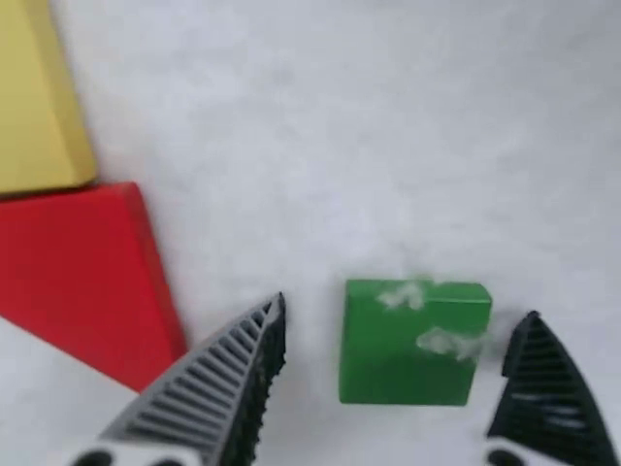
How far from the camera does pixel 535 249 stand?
0.109 m

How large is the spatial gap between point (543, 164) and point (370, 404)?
7.5cm

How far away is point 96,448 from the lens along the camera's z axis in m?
0.074

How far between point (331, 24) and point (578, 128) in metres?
0.059

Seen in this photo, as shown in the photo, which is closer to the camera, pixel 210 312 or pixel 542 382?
pixel 542 382

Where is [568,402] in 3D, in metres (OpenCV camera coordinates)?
(0.051, 0.033, 0.087)

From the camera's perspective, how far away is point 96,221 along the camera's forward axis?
99 mm

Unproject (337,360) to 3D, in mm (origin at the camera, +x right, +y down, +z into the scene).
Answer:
(8, 36, 125)

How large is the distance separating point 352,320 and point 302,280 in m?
0.017

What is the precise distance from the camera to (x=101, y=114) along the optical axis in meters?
0.100

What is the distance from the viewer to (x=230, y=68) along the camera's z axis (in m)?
0.095

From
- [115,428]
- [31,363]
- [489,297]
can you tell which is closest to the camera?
[115,428]

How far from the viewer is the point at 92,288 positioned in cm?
10.6

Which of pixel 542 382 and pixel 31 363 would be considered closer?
pixel 542 382

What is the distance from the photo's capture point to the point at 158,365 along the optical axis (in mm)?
114

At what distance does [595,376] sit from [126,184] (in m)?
0.135

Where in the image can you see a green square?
[412,342]

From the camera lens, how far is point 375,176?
4.07 inches
